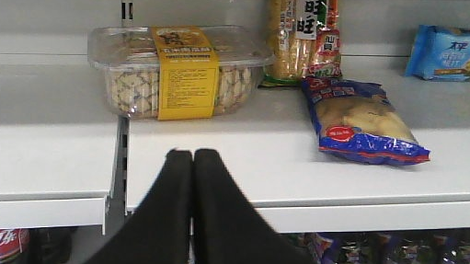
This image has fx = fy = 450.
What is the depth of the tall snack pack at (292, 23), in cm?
66.9
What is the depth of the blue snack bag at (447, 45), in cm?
74.7
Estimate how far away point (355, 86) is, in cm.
62.8
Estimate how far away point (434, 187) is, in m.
0.480
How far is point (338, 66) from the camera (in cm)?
69.7
